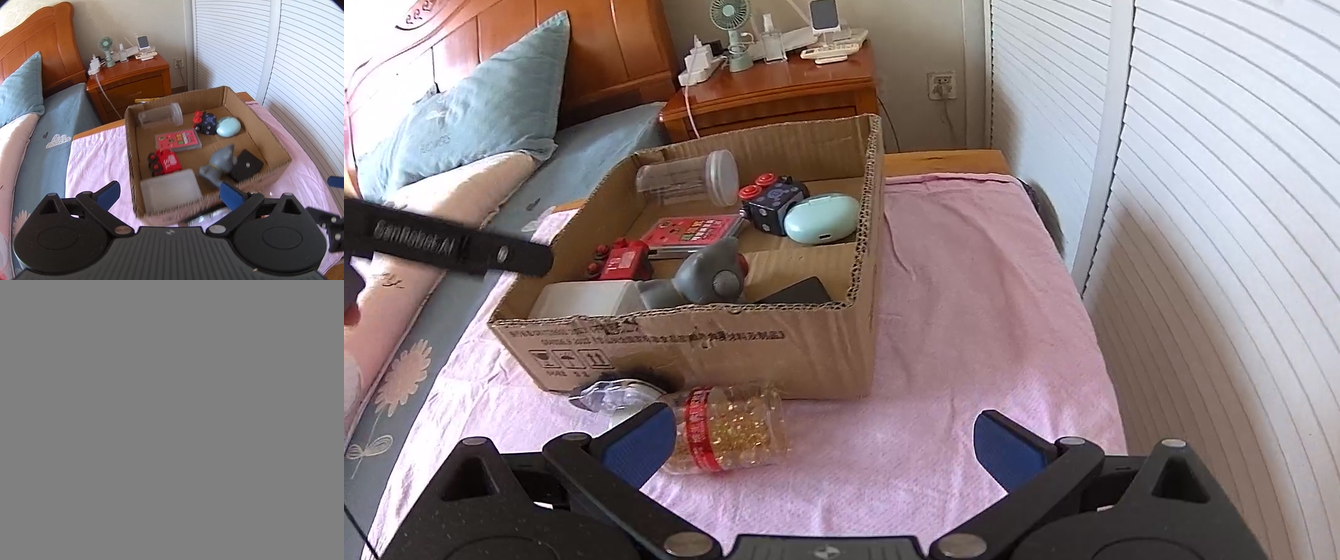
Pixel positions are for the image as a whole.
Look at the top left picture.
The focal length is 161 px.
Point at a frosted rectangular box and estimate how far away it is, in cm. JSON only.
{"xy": [172, 192], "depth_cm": 22.2}
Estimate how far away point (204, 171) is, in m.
0.237
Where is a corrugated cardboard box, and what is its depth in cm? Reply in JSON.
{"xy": [267, 138], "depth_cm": 25.9}
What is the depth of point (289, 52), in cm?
37.1
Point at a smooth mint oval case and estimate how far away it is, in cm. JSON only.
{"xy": [228, 129], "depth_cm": 31.8}
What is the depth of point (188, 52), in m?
1.147
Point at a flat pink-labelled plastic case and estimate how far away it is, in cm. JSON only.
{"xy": [178, 140], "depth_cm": 31.9}
